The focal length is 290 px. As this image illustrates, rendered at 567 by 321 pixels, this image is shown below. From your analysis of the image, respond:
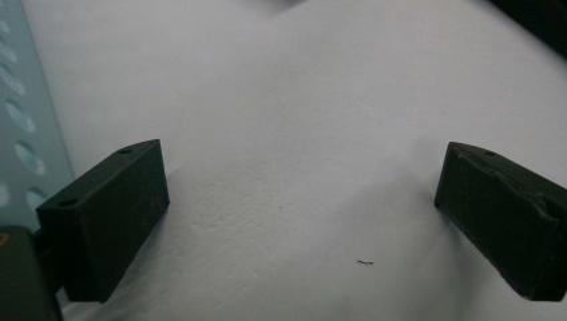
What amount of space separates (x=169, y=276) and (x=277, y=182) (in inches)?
1.75

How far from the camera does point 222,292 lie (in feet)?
0.282

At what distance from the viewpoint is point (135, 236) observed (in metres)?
0.073

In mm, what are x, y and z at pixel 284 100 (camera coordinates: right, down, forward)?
(0, -24, 115)

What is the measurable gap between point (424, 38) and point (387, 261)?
4.01 inches

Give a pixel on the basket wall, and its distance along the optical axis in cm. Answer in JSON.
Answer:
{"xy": [26, 126], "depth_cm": 8.5}

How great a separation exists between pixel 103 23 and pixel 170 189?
0.292 feet

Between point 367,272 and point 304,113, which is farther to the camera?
point 304,113

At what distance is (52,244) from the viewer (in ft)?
0.184

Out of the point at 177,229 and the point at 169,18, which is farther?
the point at 169,18

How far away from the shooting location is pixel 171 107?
0.112 meters

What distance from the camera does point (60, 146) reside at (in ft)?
0.331

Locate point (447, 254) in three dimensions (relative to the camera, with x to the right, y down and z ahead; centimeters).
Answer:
(5.2, 3.0, 9.1)

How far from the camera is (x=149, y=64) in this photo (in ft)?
0.396

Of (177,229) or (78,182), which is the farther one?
(177,229)

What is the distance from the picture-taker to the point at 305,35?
0.130 meters

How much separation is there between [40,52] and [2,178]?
8.7cm

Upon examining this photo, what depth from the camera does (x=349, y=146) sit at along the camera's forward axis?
0.351ft
